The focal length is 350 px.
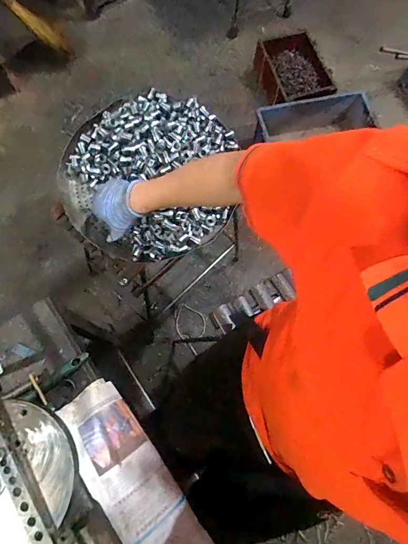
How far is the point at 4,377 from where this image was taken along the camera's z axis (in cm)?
58.2

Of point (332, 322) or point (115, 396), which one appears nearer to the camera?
point (332, 322)

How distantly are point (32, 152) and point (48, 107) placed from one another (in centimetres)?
34.7

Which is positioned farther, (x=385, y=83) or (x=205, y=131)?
(x=385, y=83)

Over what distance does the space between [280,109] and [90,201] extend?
1109 millimetres

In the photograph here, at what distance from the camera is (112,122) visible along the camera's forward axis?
73.4cm

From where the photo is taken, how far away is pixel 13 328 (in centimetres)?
61.5

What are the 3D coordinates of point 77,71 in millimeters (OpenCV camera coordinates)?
(-610, -968, 1681)

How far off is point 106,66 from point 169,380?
4.939 ft

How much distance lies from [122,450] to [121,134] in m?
0.591

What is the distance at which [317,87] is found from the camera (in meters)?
1.626

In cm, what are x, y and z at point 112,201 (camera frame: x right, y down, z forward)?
(-15.7, -12.1, 59.7)

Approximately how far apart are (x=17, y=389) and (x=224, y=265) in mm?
924

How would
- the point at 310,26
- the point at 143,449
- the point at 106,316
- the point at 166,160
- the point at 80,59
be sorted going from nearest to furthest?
1. the point at 143,449
2. the point at 166,160
3. the point at 106,316
4. the point at 80,59
5. the point at 310,26

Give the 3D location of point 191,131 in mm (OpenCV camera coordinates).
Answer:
(-27, -292, 723)

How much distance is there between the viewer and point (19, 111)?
5.367 feet

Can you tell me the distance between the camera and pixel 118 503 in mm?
517

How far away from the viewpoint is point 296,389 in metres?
0.338

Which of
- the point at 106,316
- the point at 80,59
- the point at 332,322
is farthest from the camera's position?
the point at 80,59

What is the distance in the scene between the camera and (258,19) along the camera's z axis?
5.877ft

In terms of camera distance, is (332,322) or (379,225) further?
(332,322)

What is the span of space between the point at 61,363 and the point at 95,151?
0.431 meters

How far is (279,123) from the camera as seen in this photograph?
5.271 feet
